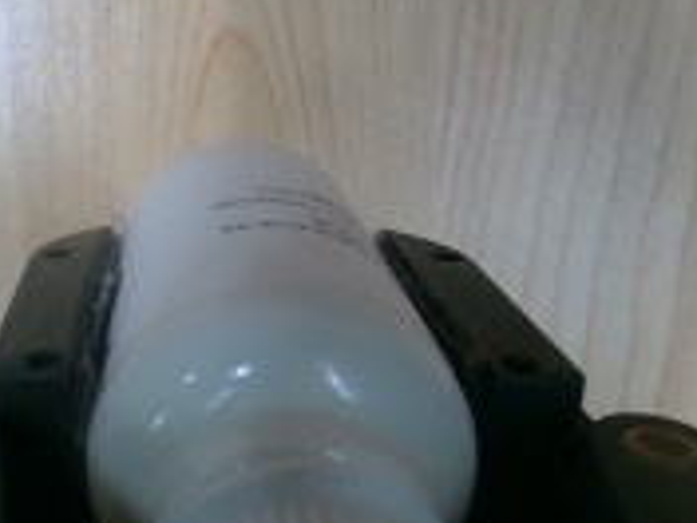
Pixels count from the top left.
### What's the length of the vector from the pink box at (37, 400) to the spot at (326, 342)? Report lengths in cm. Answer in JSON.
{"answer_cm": null}

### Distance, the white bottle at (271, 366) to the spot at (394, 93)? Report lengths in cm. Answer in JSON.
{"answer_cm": 12.7}

